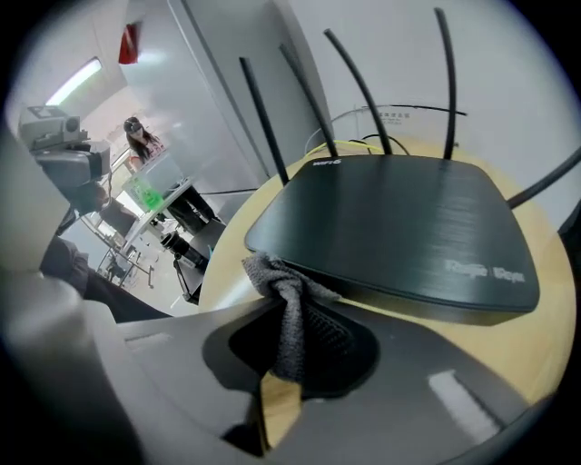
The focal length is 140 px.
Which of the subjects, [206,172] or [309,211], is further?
[206,172]

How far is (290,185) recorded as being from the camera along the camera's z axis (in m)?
0.169

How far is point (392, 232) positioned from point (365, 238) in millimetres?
19

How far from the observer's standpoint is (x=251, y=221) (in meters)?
0.227

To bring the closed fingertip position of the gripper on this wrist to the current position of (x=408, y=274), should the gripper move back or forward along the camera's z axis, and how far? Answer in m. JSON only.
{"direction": "back", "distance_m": 0.047}

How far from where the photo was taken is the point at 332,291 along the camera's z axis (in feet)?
0.358

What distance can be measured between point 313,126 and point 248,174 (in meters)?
0.458

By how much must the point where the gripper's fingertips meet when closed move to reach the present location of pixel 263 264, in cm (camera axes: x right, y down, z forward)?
(-1.6, -2.5, 0.2)

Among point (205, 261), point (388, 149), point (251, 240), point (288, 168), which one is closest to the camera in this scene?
point (251, 240)

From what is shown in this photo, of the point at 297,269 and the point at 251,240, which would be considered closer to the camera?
the point at 297,269

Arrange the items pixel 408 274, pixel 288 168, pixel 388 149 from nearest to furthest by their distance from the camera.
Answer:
pixel 408 274 → pixel 388 149 → pixel 288 168

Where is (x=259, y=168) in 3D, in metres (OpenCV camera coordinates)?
(-0.091, -0.172, 0.358)

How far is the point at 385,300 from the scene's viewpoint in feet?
0.223

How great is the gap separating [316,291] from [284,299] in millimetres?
27

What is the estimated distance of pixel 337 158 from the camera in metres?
0.178

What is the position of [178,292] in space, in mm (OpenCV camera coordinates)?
(-1370, 762, 1290)

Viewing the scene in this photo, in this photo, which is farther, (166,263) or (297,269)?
(166,263)

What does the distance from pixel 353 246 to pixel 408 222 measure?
0.150ft

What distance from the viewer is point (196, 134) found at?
31.5cm

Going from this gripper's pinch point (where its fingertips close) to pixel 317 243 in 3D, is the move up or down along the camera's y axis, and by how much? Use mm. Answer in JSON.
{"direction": "up", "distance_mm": 43}

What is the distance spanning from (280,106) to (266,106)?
0.072 m

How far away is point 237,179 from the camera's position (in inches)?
15.52

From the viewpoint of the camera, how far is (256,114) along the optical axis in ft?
1.023

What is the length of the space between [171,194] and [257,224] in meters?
0.883

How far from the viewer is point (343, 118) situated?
360 millimetres

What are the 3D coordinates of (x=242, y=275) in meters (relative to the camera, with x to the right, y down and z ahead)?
(-0.060, 0.056, 0.157)

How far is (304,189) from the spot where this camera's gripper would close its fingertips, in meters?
0.110
